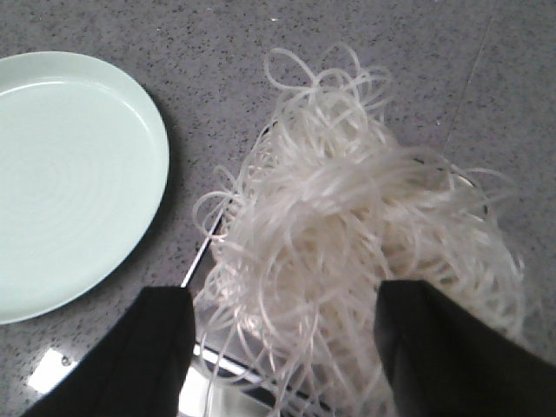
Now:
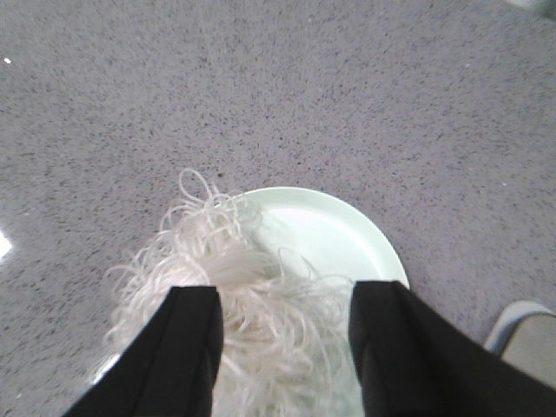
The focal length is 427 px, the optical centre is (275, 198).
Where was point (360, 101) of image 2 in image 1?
out of view
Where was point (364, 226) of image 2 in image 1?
[114, 77]
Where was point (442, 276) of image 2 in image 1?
[210, 117]
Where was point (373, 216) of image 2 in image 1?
[136, 73]
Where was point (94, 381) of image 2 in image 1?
out of view
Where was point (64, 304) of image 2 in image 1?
out of view
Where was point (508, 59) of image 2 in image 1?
out of view
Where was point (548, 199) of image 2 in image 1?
[314, 26]
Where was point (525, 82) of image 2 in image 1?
out of view
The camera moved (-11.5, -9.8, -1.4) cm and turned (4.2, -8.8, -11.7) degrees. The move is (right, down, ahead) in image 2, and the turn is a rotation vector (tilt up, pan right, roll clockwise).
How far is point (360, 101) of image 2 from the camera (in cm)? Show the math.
Match in image 1: out of view, so can't triangulate
Estimated depth ≈ 40.6 cm
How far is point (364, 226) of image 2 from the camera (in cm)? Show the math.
Match in image 1: (114, 77)
Lens distortion: small
Corrected for the turn = (114, 77) rotated by (-4.2, 8.8, 11.7) degrees = (210, 92)
Disparity in x = 210 - 364 = -154 px
Pixels from centre = 210 - 275 = -65 px
Depth = (focal length * move right - pixels from centre * move ahead) / disparity = (427 * (-11.5) - (-65) * (-1.4)) / (-154) = (-4910.5 - 91) / (-154) = -5001.5 / (-154) = 32.5 cm
